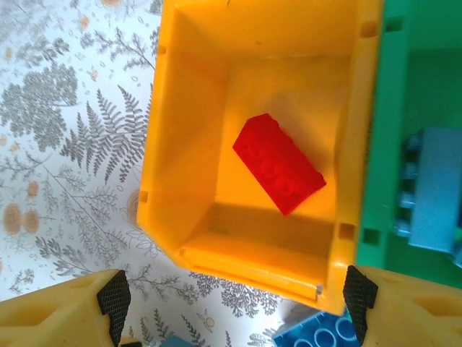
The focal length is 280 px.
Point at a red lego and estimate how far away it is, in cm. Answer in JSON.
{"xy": [281, 169], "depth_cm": 17.9}
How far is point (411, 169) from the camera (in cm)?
15.3
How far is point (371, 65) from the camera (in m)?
0.121
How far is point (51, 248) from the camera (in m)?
0.323
